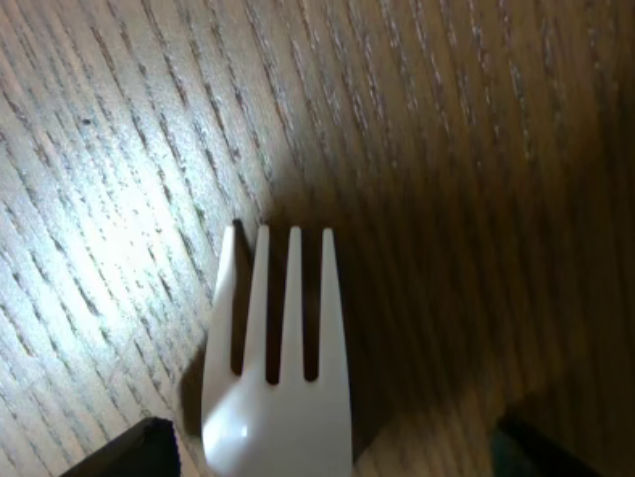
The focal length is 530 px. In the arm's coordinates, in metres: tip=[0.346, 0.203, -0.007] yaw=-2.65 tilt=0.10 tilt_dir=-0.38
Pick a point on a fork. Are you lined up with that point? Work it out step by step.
Fork: at (278, 427)
Where the gripper would land: (325, 447)
Gap right in the picture ~ -0.007 m
Gap up in the picture ~ 0.010 m
Picture right, in the arm's axes = (cos(yaw), sin(yaw)) = (cos(-2.65), sin(-2.65)) = (-0.882, -0.472)
Picture up, in the arm's axes = (-sin(yaw), cos(yaw)) = (0.472, -0.882)
Move = gap right * picture right + gap up * picture up = -0.007 * (-0.882, -0.472) + 0.010 * (0.472, -0.882) = (0.011, -0.006) m
Target = tip + move = (0.346, 0.203) + (0.011, -0.006) = (0.357, 0.197) m
Distance to move = sqrt(0.011**2 + (-0.006)**2) = 0.013 m
Lined up (within 0.02 m)? 0.013 < 0.02, so yes
